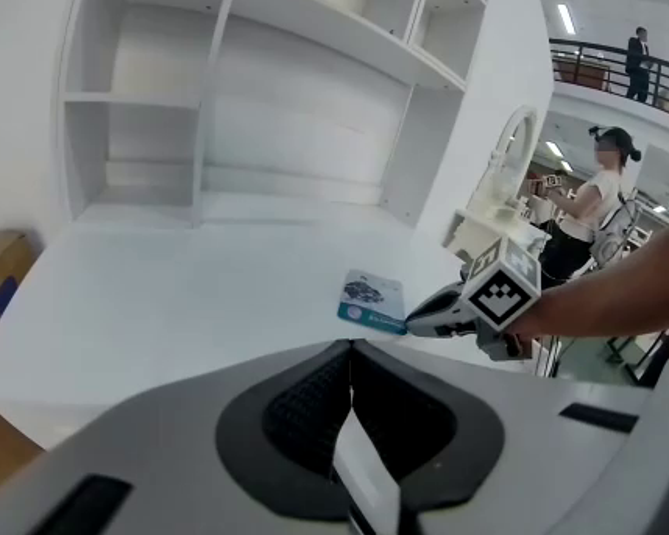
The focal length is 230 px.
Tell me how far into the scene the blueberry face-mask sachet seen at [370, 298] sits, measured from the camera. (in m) ~0.421 meters
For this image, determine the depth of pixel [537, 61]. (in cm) ~92.4 centimeters
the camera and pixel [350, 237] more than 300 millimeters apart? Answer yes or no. yes
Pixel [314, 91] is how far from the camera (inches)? ~23.4 inches
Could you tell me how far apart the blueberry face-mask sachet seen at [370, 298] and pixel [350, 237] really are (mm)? ~238 millimeters
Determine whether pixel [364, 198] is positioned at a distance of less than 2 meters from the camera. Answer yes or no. yes
